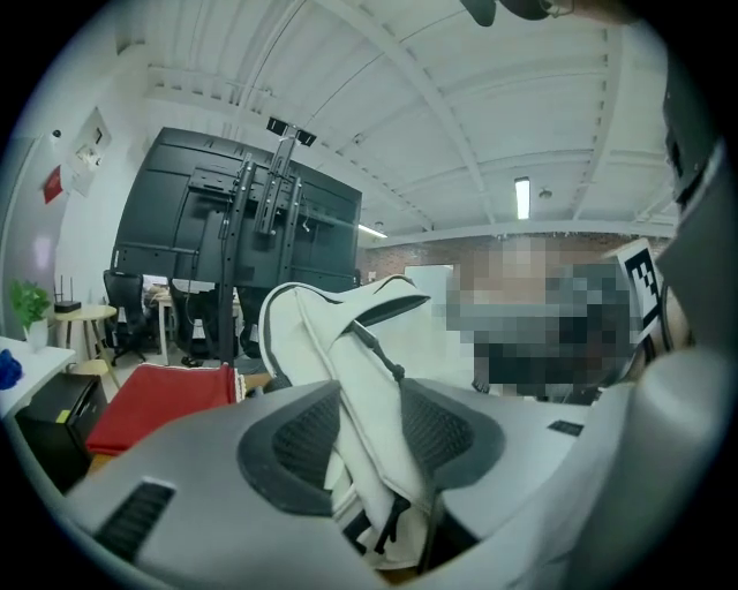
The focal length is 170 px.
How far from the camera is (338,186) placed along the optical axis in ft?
3.126

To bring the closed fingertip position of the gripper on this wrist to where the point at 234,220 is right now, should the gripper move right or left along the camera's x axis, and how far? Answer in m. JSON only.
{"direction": "left", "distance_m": 0.490}

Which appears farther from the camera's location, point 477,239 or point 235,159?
point 477,239

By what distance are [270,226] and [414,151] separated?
235.1 cm

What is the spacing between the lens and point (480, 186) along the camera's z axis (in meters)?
2.132

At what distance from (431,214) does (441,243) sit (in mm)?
768

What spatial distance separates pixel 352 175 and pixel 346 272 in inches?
85.96

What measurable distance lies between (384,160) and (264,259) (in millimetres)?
2485

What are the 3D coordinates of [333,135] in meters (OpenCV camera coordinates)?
(-0.450, -2.012, 1.752)

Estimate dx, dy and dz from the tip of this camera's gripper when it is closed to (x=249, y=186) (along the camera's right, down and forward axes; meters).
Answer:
(-0.472, -0.468, 0.426)

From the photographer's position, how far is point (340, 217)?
96.6cm

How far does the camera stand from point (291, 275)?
0.771 meters

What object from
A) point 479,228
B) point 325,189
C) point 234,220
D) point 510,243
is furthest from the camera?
point 479,228

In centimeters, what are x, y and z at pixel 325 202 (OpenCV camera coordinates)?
(-24.0, -50.2, 88.7)

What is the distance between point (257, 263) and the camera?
65.1cm

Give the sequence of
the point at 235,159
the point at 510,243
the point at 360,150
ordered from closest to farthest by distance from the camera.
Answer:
1. the point at 235,159
2. the point at 360,150
3. the point at 510,243

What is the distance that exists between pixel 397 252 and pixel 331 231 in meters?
4.262

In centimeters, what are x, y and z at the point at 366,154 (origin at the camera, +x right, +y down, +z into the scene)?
(-4.3, -198.0, 211.8)

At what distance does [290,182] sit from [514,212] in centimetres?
426.5

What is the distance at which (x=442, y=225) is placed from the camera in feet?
14.035

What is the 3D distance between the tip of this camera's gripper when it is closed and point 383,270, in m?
5.193

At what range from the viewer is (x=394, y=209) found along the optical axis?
365.5cm

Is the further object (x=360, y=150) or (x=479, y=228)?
(x=479, y=228)

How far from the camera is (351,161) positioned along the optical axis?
7.472ft

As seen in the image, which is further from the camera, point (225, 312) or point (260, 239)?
point (260, 239)

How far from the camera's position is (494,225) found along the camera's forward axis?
3.236 metres
